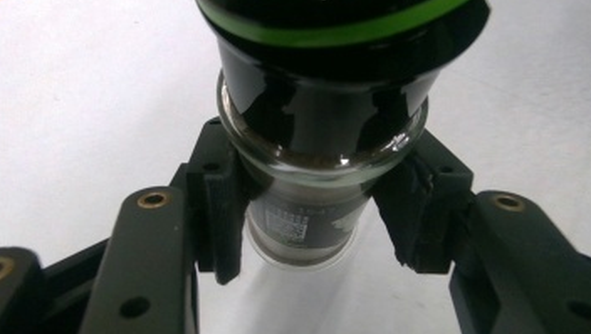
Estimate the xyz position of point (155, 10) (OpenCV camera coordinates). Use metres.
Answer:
(-0.099, -0.110, 0.257)

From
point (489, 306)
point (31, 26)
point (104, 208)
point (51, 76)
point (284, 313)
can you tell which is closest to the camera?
point (489, 306)

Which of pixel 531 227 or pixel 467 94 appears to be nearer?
pixel 531 227

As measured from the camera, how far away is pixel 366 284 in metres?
0.168

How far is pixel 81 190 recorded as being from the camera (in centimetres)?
18.5

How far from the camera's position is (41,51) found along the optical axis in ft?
0.762

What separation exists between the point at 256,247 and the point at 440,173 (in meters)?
0.109

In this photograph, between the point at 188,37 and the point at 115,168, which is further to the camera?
the point at 188,37

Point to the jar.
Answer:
(313, 145)

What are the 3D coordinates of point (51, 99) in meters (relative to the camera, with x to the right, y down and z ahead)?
(-0.145, -0.040, 0.213)

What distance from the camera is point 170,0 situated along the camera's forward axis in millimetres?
263

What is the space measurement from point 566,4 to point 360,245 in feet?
0.855

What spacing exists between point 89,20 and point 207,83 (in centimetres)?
10.2

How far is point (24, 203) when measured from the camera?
17.9cm

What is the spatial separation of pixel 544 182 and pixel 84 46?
0.951ft

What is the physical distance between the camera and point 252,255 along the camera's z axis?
0.565ft

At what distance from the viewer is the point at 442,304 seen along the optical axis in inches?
6.48

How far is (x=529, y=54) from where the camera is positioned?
0.827 ft
